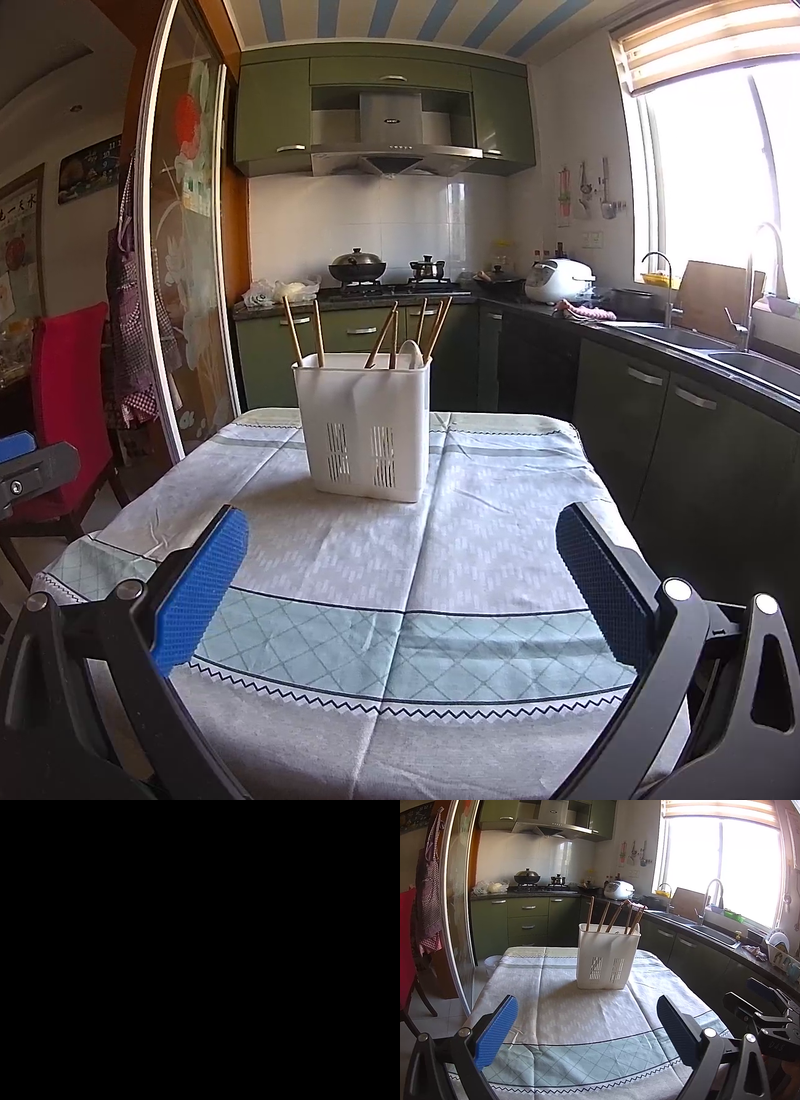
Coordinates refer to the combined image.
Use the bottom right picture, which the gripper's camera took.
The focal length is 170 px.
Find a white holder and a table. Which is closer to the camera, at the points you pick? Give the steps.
White holder: at (605, 959), depth: about 40.3 cm
Table: at (560, 1017), depth: about 33.5 cm
Comparison: 33.5 < 40.3
Answer: table
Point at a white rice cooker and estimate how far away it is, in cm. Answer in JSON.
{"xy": [619, 889], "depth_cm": 168.0}
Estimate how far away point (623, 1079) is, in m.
0.211
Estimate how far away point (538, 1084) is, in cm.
18.8
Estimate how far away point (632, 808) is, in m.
1.652
